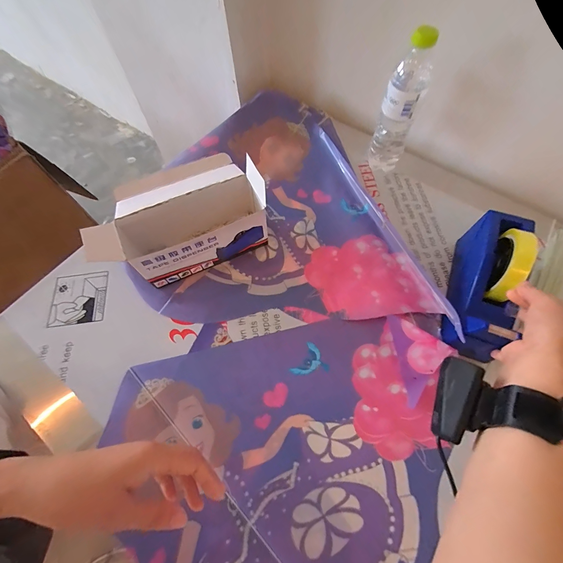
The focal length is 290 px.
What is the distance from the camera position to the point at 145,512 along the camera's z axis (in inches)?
8.86

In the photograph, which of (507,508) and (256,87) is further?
(256,87)

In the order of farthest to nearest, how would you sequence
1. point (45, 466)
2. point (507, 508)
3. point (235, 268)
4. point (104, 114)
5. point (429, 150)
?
1. point (104, 114)
2. point (429, 150)
3. point (235, 268)
4. point (45, 466)
5. point (507, 508)

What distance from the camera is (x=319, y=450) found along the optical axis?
1.260 ft

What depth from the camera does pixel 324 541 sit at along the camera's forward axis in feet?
1.119

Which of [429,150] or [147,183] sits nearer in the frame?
[147,183]

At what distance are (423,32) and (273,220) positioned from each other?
0.340 m

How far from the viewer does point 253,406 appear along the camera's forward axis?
0.409 metres

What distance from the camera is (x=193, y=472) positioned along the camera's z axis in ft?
0.859

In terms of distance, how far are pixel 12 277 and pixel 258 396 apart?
782 millimetres

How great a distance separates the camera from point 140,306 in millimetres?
484

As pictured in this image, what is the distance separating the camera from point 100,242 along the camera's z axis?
0.395m

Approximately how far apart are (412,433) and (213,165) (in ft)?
1.682

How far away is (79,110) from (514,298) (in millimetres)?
1756

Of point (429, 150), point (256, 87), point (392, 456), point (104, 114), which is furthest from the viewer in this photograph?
point (104, 114)

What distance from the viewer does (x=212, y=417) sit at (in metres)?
0.405

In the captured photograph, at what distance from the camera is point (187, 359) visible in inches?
17.35

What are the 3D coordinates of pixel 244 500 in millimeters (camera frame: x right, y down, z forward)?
(-46, 270, 358)

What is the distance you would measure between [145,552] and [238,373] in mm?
223

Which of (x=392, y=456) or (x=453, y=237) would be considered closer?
(x=392, y=456)

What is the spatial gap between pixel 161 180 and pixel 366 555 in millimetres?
593

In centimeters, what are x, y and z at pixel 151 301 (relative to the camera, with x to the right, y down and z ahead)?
(-21.7, 3.3, 48.6)

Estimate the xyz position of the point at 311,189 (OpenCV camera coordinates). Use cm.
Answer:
(5.9, -18.2, 57.0)
